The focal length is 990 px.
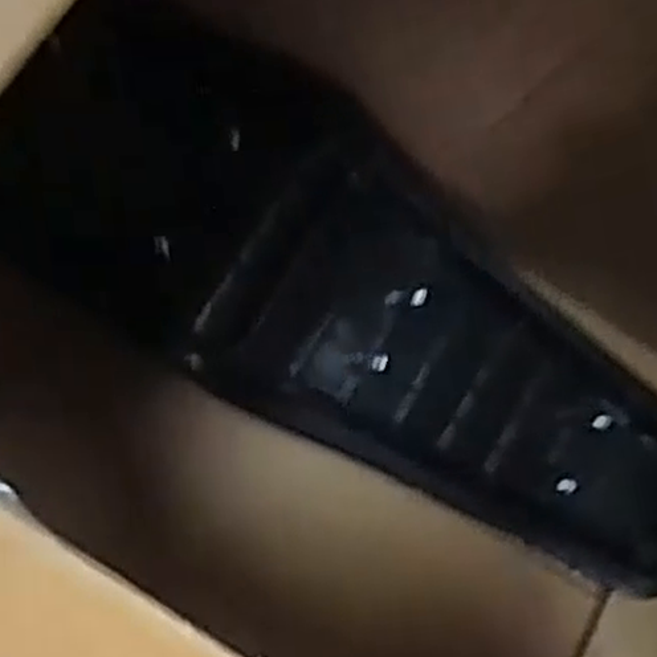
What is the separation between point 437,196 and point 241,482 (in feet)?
0.889

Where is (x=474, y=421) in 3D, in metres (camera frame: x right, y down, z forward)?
(0.102, 0.065, 0.689)

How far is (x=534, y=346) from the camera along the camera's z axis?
69.2cm

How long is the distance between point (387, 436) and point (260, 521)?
0.494 ft

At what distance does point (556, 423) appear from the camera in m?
0.700

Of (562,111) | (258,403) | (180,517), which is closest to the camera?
(562,111)

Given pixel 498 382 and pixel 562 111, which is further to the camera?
pixel 498 382

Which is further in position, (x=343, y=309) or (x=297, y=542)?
(x=297, y=542)

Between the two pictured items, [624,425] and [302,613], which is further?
[302,613]

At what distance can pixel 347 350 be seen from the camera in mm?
661

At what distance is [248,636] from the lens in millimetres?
753

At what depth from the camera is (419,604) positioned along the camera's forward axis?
2.569ft

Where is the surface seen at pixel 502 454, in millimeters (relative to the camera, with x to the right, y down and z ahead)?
(122, 88, 694)

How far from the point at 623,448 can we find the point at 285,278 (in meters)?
0.270

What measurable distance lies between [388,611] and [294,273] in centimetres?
30.2

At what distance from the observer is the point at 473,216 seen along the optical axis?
25.96 inches

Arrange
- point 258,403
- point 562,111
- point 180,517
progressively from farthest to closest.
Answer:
point 180,517, point 258,403, point 562,111

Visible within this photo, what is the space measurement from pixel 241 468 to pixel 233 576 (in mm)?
81

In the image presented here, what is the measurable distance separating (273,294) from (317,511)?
22.2 centimetres

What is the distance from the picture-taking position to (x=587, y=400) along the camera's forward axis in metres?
0.698

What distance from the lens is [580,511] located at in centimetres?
69.9

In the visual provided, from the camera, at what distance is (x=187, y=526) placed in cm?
74.3

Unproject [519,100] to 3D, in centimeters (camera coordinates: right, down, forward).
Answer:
(9.5, -11.4, 48.7)
